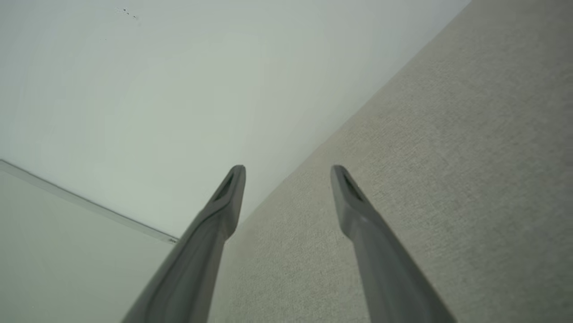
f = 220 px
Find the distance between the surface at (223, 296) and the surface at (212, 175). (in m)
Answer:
Approx. 0.406m
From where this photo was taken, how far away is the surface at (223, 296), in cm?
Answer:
Approx. 42.6cm
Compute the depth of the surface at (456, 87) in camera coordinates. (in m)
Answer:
Approx. 0.235m
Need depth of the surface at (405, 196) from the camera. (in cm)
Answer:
Approx. 21.3cm
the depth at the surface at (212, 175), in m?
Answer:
Approx. 0.745m
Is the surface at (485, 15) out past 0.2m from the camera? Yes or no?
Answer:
Yes
